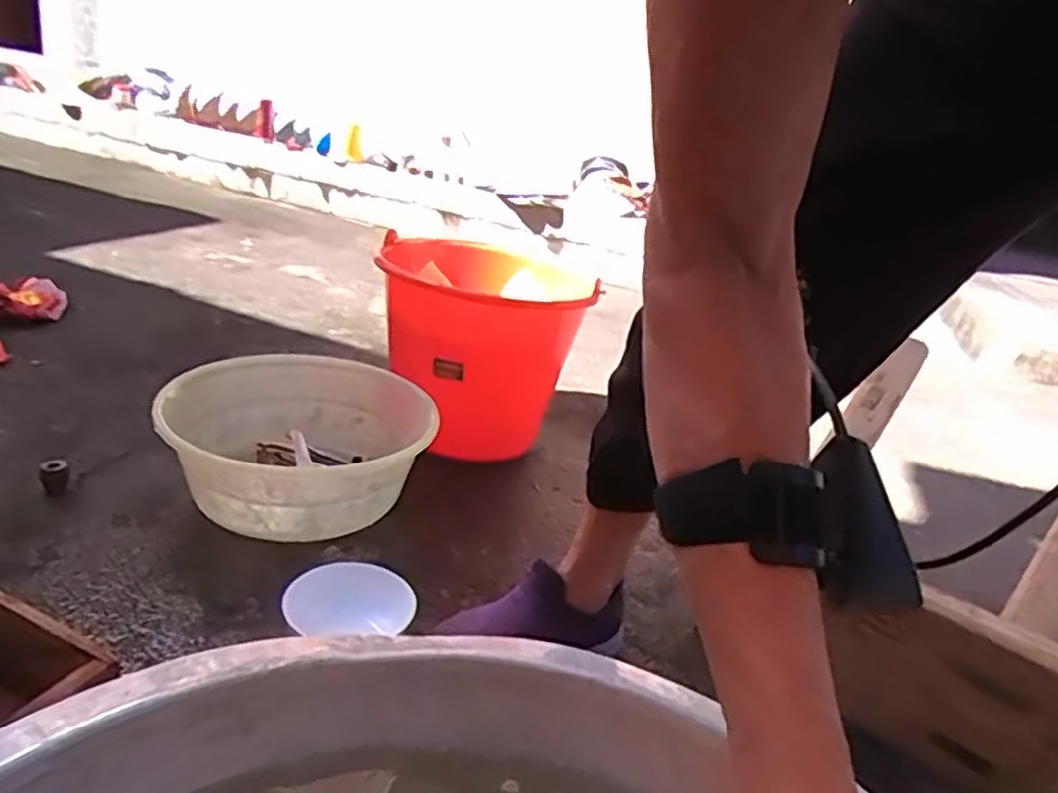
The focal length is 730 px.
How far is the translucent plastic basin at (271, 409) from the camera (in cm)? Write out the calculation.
Opposite edges: (153, 428), (438, 428)
Physical span ≈ 36.3 cm
Span in the image = 438 − 153 = 285 px
Depth = focal length × physical span / span in the image = 730 × 36.3 / 285 = 93.0 cm
